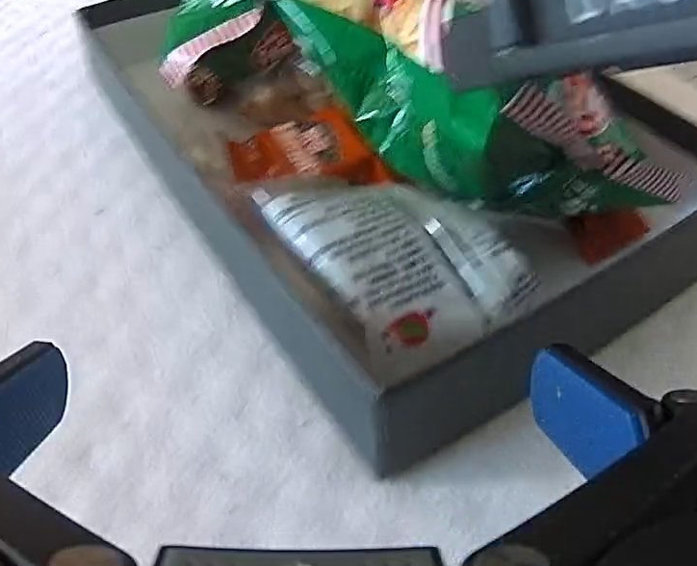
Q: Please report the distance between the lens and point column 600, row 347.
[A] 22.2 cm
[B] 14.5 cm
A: [A] 22.2 cm
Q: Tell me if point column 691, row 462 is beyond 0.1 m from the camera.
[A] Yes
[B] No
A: [B] No
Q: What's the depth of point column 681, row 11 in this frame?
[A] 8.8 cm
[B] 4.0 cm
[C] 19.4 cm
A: [A] 8.8 cm
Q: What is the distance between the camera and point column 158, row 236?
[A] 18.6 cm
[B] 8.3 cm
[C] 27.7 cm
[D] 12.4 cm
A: [C] 27.7 cm
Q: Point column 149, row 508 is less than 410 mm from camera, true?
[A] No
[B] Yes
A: [B] Yes
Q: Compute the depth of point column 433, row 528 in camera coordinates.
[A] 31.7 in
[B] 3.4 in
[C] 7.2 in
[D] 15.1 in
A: [C] 7.2 in
